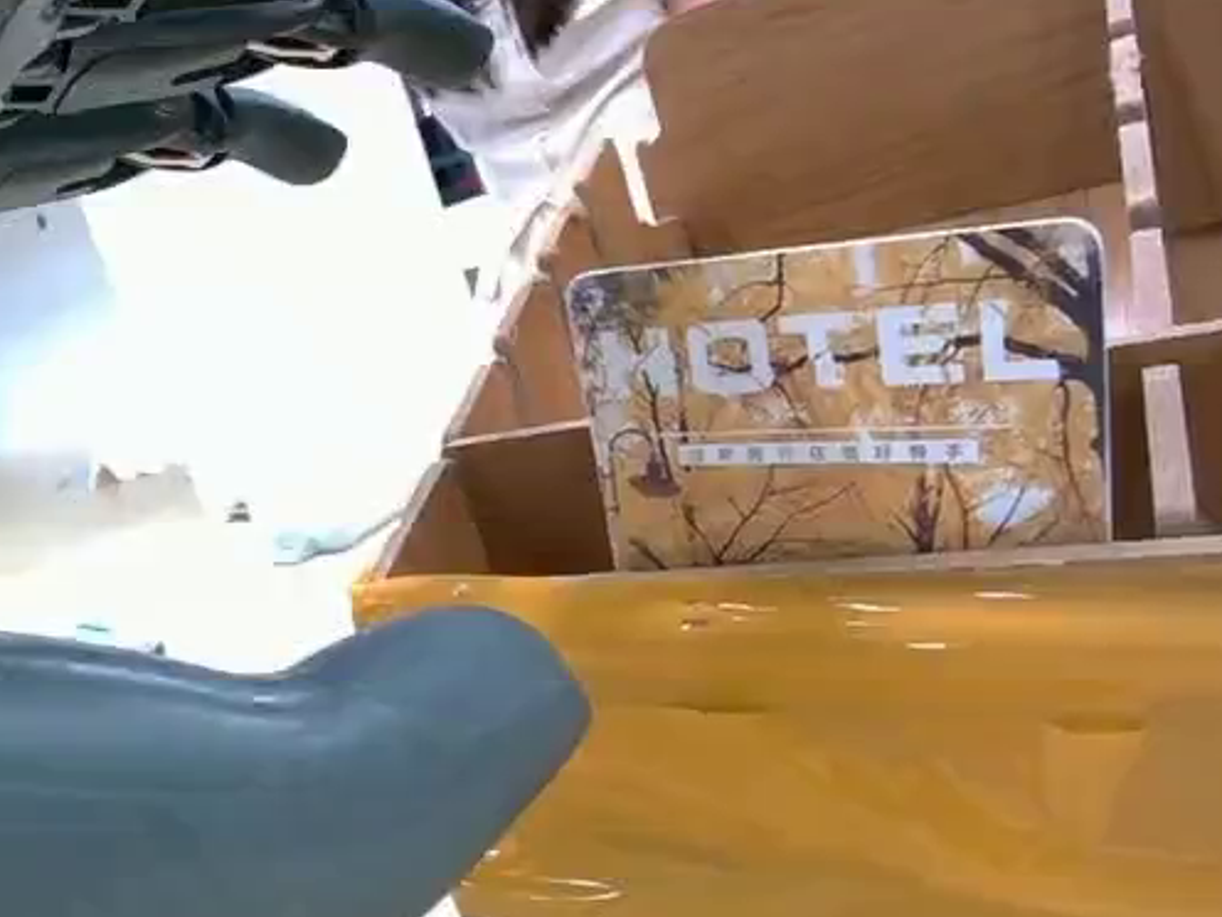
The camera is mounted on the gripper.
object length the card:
5.3 centimeters
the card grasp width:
3.4 centimeters
